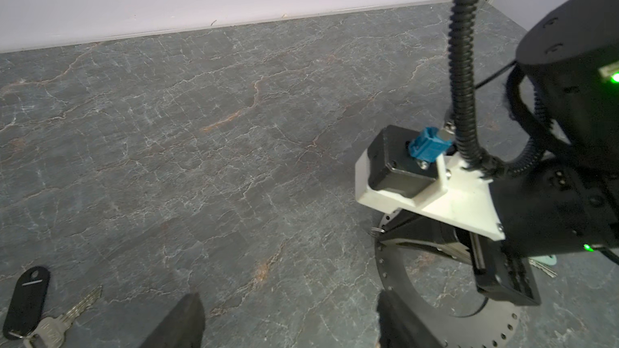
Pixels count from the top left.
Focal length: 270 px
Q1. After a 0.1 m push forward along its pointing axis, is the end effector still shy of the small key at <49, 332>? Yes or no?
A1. no

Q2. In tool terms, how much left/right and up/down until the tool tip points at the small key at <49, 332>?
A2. left by 0.173 m, down by 0.114 m

